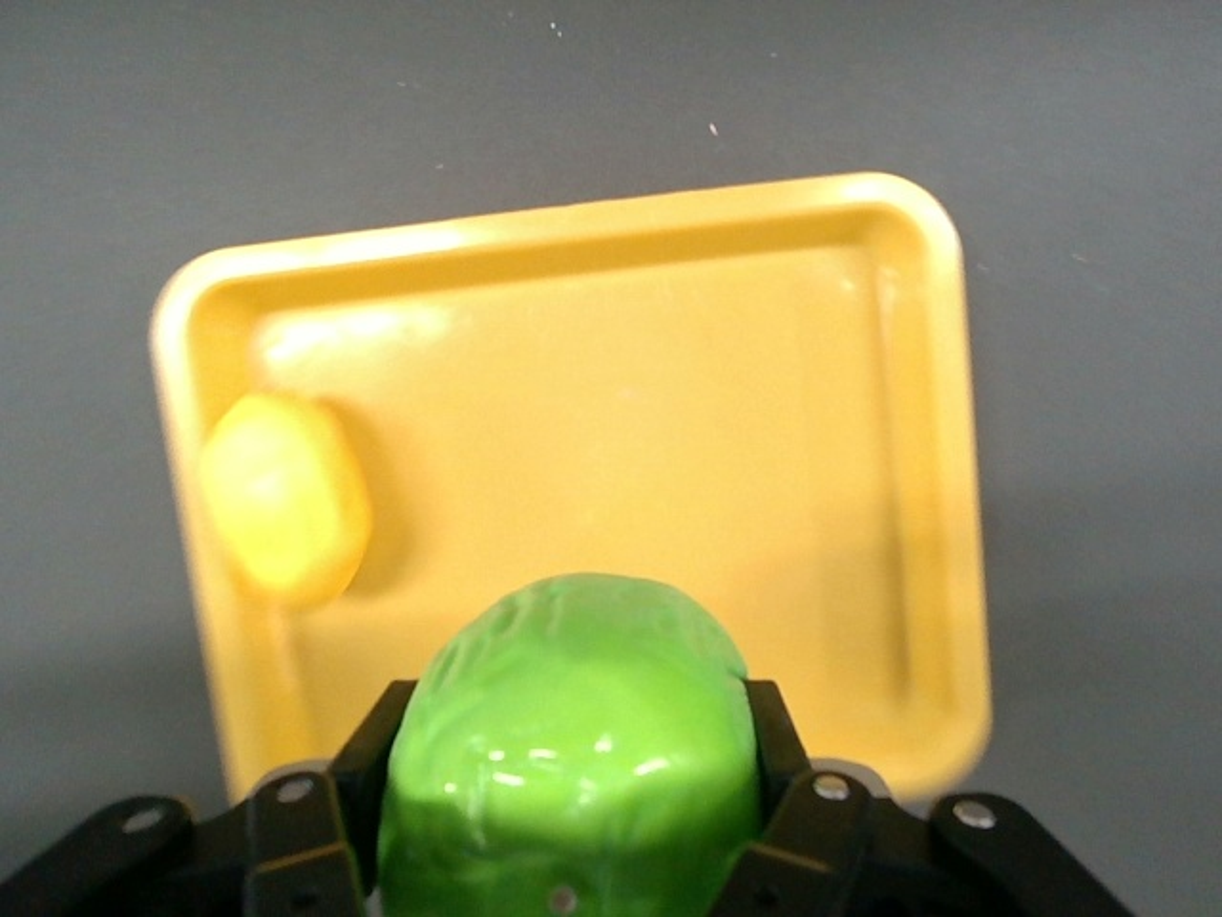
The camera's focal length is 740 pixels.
What is the longest measurement of the potato near (287, 497) in cm?
8.8
Let's figure out how wide the potato near (287, 497) is. Use cm.
6.2
Given the apple near (564, 755) and the open tray near (917, 440), return the one closer to the camera.
apple
How far apart are the open tray near (917, 440) and the potato near (287, 497) in real space, point to point in cm?
26.2
